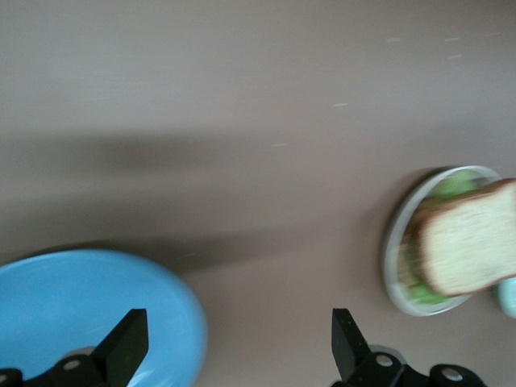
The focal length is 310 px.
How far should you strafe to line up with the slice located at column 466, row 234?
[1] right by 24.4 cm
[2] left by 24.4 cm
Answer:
1
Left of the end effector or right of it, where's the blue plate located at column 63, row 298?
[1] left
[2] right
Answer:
1
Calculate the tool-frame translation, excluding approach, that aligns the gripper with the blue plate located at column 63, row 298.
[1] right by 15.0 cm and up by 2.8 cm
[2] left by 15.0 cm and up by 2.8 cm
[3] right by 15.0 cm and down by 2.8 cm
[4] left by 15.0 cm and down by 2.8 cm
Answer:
4
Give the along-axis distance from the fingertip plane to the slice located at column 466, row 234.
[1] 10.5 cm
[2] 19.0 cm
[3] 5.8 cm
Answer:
2
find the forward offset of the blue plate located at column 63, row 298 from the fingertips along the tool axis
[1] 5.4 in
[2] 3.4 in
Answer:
2
